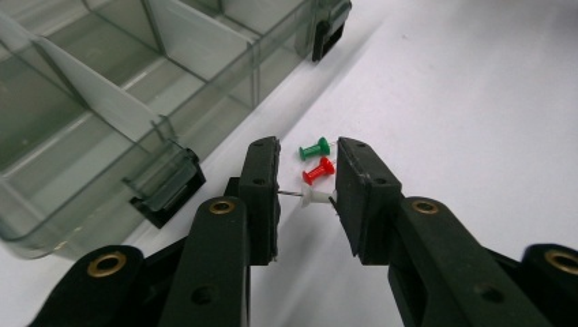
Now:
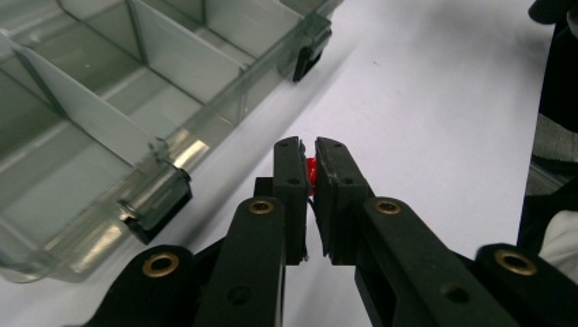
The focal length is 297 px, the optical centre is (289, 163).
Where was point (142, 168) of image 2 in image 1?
[145, 145]
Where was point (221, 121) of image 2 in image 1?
[233, 102]
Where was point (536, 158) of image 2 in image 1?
out of view
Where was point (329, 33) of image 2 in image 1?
[348, 5]
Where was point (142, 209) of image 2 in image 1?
[146, 188]
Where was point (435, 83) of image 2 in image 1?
[476, 54]
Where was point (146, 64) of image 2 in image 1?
[164, 54]
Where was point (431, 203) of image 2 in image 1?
[473, 185]
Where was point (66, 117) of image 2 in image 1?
[88, 108]
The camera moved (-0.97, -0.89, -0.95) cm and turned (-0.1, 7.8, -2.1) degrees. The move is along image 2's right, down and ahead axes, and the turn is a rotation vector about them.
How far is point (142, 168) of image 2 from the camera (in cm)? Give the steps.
Same point in image 1: (145, 145)
Lens distortion: small
With the camera's turn undone = (145, 145) rotated by (0.1, -7.8, 2.1) degrees = (92, 137)
Shift in x = 92 − 142 = -50 px
Pixels from centre = 92 − 289 = -197 px
Depth = (focal length × move right − pixels from centre × move ahead) / shift = (297 × (-0.97) − (-197) × (-0.95)) / (-50) = (-288.09 − 187.15) / (-50) = -475.24 / (-50) = 9.5 cm
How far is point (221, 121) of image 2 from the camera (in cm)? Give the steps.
Same point in image 1: (233, 102)
Lens distortion: small
With the camera's turn undone = (233, 102) rotated by (0.1, -7.8, 2.1) degrees = (192, 96)
Shift in x = 192 − 221 = -29 px
Pixels from centre = 192 − 289 = -97 px
Depth = (focal length × move right − pixels from centre × move ahead) / shift = (297 × (-0.97) − (-97) × (-0.95)) / (-29) = (-288.09 − 92.15) / (-29) = -380.24 / (-29) = 13.1 cm
